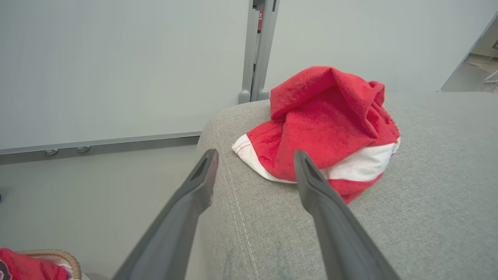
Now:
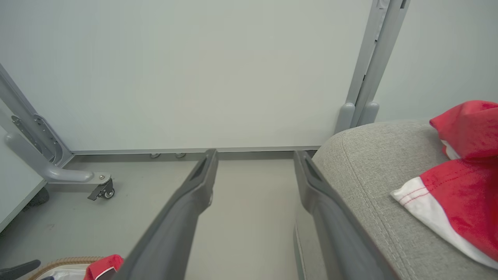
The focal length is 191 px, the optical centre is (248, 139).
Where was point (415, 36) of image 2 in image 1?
[286, 36]
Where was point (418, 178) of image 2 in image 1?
[245, 135]
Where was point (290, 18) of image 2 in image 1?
[180, 12]
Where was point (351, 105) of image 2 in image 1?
[247, 92]
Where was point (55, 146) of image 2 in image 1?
out of view
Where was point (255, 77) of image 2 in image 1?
[154, 66]
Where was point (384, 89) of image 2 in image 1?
[270, 78]
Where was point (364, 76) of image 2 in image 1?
[254, 67]
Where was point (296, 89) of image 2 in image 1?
[196, 77]
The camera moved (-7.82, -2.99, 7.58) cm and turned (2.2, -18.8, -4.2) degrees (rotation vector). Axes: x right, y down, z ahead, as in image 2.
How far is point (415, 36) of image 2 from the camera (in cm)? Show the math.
In image 1: (286, 36)
Lens distortion: too large to triangulate
Estimated depth ≈ 42.6 cm
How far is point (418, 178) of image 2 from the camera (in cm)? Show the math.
In image 1: (245, 135)
Lens distortion: small
Without the rotation = (245, 135) rotated by (-2.2, 18.8, 4.2) degrees = (310, 145)
Shift in x = 310 − 418 = -108 px
Pixels from centre = 310 − 248 = 62 px
Depth = (focal length × move right − pixels from centre × move ahead) / shift = (191 × (-7.82) − 62 × 7.58) / (-108) = (-1493.62 − 469.96) / (-108) = -1963.58 / (-108) = 18.2 cm
